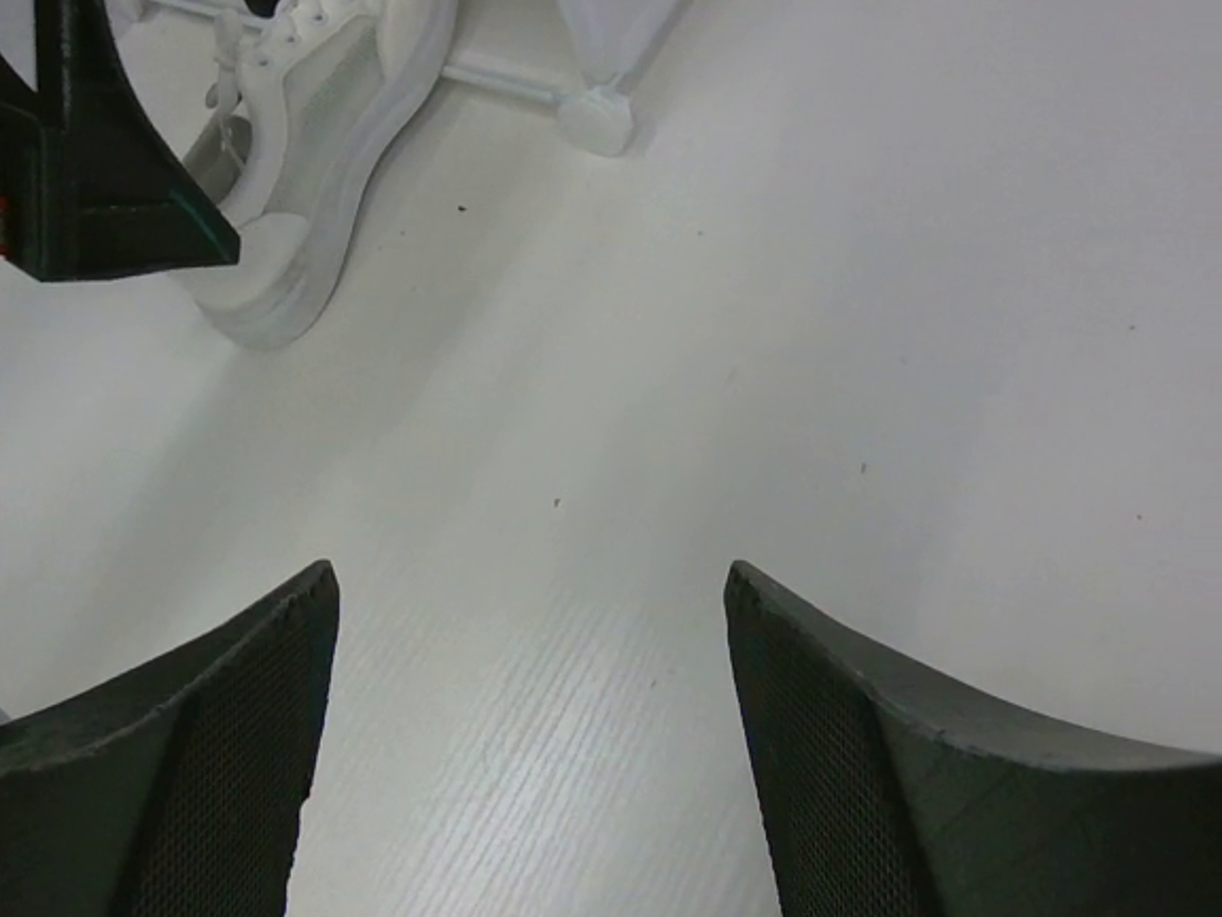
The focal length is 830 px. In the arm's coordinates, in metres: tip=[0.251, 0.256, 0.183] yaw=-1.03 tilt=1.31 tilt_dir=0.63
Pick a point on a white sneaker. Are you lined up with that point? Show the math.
White sneaker: at (315, 98)
Where the gripper would land if lowered straight down: (683, 713)
Error right in the image: about -0.136 m
Error up in the image: about 0.273 m
Image right, in the arm's axes = (cos(yaw), sin(yaw)) = (cos(-1.03), sin(-1.03)) = (0.515, -0.857)
Image up, in the arm's axes = (-sin(yaw), cos(yaw)) = (0.857, 0.515)
Move = error right * image right + error up * image up = -0.136 * (0.515, -0.857) + 0.273 * (0.857, 0.515) = (0.164, 0.257) m
Target = tip + move = (0.251, 0.256) + (0.164, 0.257) = (0.415, 0.513) m
Distance to move = sqrt(0.164^2 + 0.257^2) = 0.305 m
Lined up (within 0.02 m)? 0.305 >= 0.02, so no
